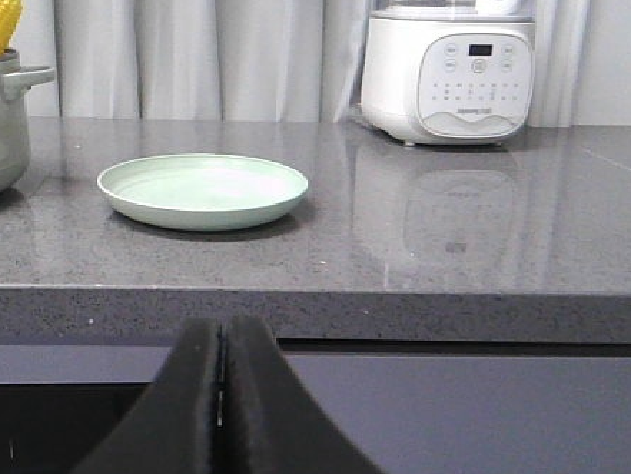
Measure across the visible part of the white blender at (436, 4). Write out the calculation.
Physical span: about 21.8 cm
Edges: (374, 1), (533, 11)
Span in pixels = sqrt((533 - 374)^2 + (11 - 1)^2) = 159 px
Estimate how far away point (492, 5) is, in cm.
91.4
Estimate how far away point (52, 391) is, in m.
0.537
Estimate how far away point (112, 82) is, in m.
1.090
